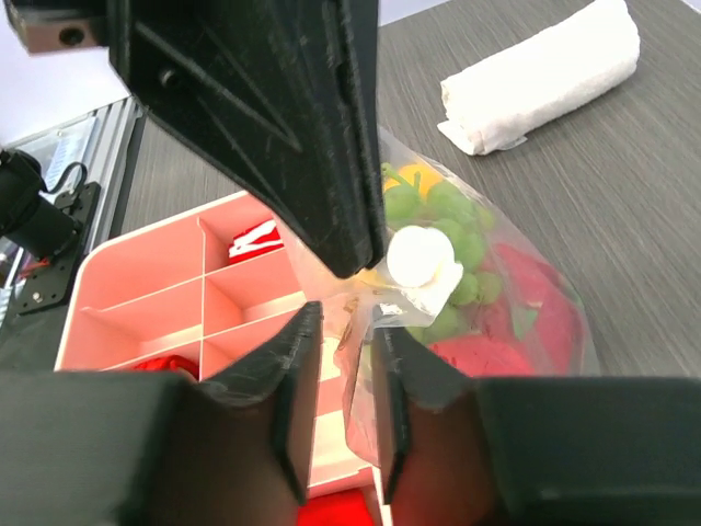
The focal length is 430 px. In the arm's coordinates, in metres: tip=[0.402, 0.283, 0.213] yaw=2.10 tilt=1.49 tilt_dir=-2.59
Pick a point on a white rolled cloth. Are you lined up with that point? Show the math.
White rolled cloth: pixel (542, 77)
Where the gripper would land, going straight down: (344, 314)
Gap right in the picture ≈ 0.150 m
Gap up in the picture ≈ 0.294 m
Picture right, in the arm's axes = (cos(yaw), sin(yaw)) = (cos(2.10), sin(2.10)) = (-0.505, 0.863)
Picture up, in the arm's axes = (-sin(yaw), cos(yaw)) = (-0.863, -0.505)
Move = gap right × picture right + gap up × picture up = 0.150 × (-0.505, 0.863) + 0.294 × (-0.863, -0.505) = (-0.329, -0.019) m
Target = tip + move = (0.402, 0.283) + (-0.329, -0.019) = (0.073, 0.264) m
Length of the move = √((-0.329)² + (-0.019)²) = 0.330 m
Lined up (within 0.02 m)? 0.330 ≥ 0.02, so no
